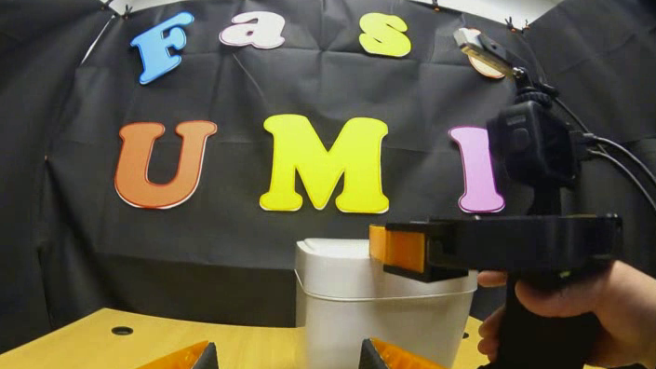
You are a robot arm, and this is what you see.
**At what distance from the camera does pixel (463, 72) appear? No need to be exact.**
86cm

**Camera-to-pixel (226, 231) range? No need to be exact.**
66cm

**Say how far pixel (424, 79) is from pixel (147, 110). No need to be exact.**
84cm

